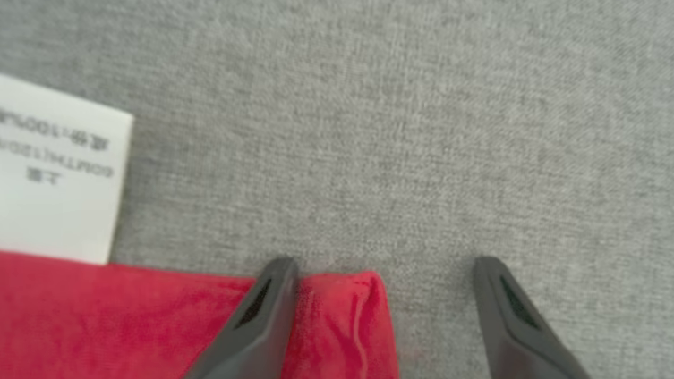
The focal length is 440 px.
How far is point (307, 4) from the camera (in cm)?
9.6
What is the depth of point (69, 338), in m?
0.086
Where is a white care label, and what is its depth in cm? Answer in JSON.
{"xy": [36, 164], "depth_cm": 7.9}
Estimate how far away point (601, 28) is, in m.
0.113
